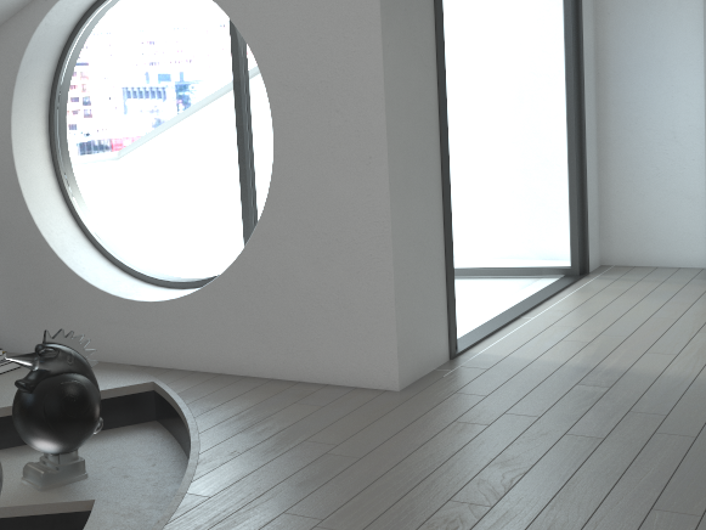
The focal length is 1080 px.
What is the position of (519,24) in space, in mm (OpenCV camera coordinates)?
(4227, -6133, 27817)

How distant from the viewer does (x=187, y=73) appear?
34505 millimetres

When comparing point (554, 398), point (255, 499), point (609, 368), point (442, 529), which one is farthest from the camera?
point (609, 368)

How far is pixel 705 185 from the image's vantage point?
657 cm

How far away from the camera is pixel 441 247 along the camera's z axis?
15.2ft

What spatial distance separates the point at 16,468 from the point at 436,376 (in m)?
1.72

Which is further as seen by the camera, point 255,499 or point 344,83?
point 344,83

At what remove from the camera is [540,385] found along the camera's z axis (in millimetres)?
4282

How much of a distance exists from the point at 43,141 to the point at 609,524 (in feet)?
11.2

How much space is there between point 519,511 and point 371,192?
1.54 metres

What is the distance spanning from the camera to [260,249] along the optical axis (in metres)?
4.47

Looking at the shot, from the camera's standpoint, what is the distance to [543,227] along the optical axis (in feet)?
92.6

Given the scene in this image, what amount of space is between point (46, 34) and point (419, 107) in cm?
184

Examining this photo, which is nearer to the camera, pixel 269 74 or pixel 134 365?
pixel 269 74

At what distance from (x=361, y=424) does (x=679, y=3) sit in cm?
382

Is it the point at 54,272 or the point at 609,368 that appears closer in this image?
the point at 609,368

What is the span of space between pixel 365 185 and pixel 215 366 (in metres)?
1.10

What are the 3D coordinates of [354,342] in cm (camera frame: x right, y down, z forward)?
(0, 31, 434)

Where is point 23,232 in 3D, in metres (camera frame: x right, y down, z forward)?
(-1.59, -0.15, 5.08)

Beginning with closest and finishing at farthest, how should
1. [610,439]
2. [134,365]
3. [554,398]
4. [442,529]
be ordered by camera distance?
[442,529]
[610,439]
[554,398]
[134,365]

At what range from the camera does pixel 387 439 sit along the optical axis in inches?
146

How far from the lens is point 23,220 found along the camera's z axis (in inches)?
199

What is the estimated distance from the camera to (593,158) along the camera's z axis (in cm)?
673
